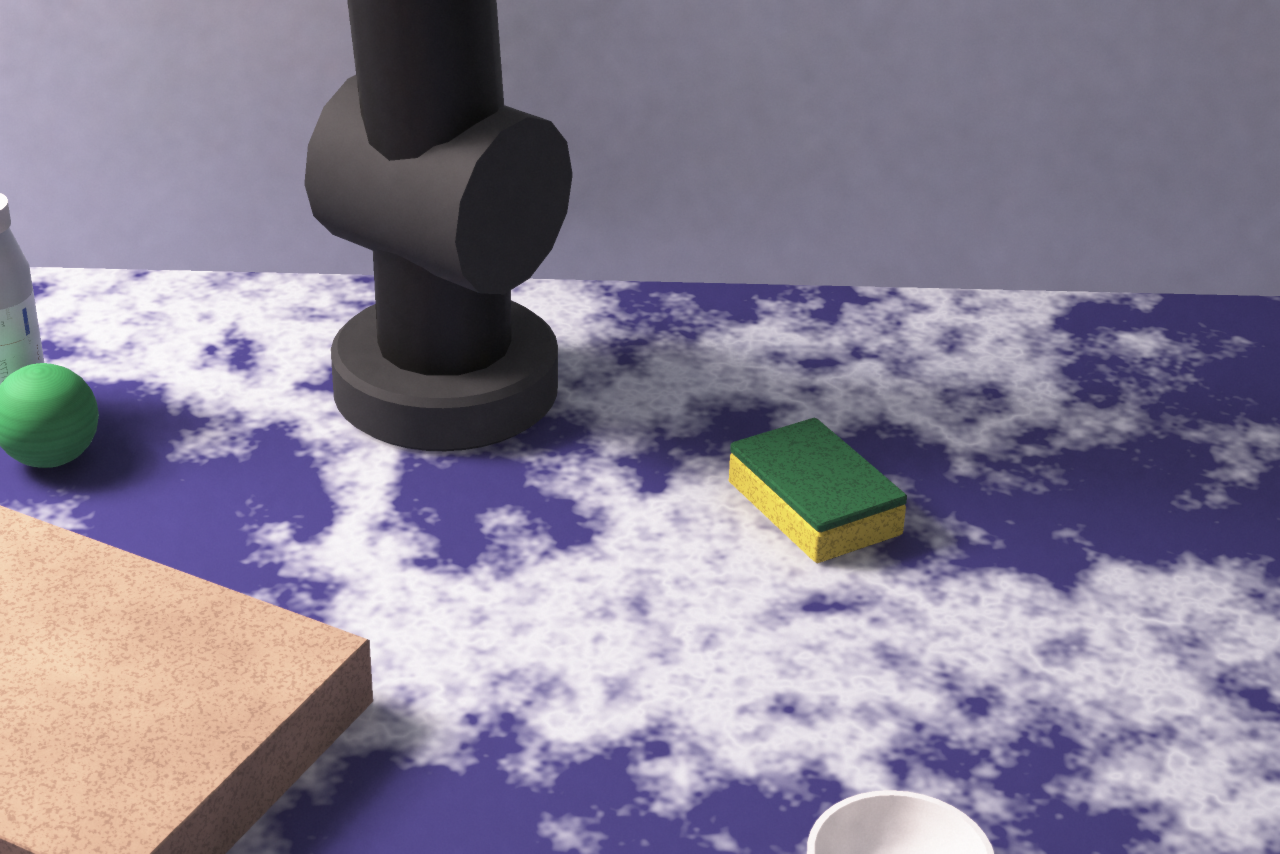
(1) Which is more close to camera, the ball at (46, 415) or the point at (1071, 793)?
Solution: That would be the point at (1071, 793).
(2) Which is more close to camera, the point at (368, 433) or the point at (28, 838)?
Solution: That would be the point at (28, 838).
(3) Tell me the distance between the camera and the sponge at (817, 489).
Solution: About 110.3 cm from the camera.
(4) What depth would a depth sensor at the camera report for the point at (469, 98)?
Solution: Around 108.6 cm.
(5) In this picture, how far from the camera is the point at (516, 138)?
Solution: 110.2 cm.
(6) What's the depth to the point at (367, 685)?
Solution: 98.2 cm.
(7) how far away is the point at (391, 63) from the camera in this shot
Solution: 106.9 cm, roughly.
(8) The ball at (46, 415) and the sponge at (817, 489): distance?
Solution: Around 41.0 cm, point to point.
